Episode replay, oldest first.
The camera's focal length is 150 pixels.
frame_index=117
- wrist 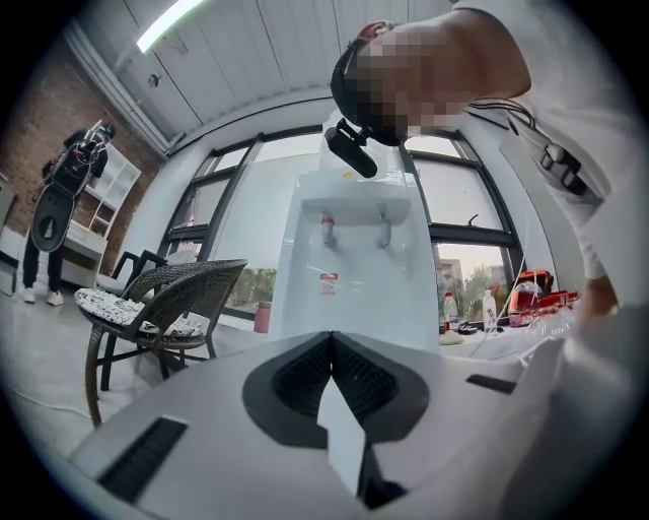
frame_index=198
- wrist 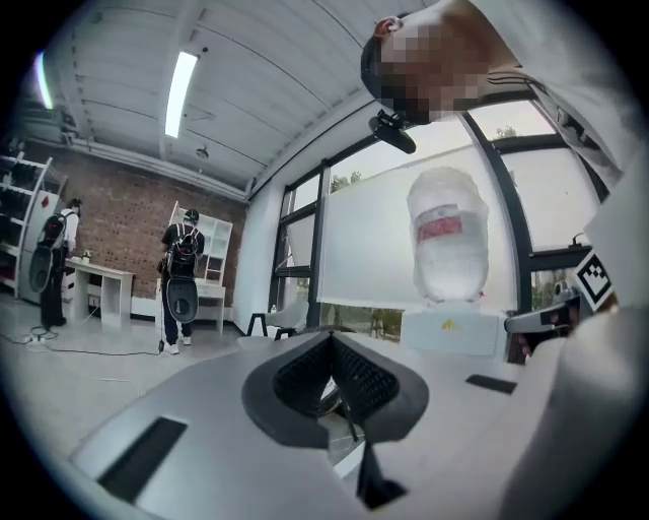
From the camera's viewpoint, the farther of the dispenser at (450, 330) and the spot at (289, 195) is the spot at (289, 195).
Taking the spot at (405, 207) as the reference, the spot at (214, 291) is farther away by 0.812 m.
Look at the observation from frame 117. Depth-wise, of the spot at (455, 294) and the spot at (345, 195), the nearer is the spot at (345, 195).
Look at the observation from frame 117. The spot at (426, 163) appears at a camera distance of 1.123 m.
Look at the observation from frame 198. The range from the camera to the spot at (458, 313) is 0.312 m.
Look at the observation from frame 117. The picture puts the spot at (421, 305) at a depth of 0.239 m.
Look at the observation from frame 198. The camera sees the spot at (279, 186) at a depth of 2.383 m.
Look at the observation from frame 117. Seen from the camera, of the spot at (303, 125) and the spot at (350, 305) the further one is the spot at (303, 125).
